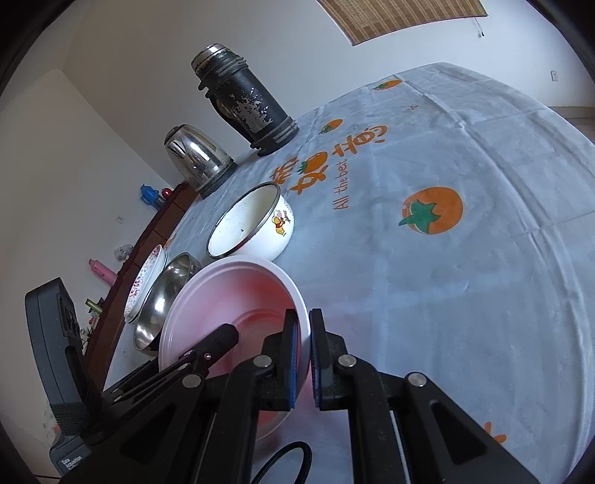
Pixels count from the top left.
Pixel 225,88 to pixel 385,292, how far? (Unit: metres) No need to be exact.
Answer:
Looks like 0.53 m.
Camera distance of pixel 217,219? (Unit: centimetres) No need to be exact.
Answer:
44 cm or so.
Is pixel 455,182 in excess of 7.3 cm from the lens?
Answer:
yes
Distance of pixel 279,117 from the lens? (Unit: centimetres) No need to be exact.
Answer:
The depth is 47 cm.
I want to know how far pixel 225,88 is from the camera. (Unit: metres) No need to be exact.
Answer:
Roughly 0.40 m from the viewpoint.
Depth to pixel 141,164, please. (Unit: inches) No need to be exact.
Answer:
Around 85 in.
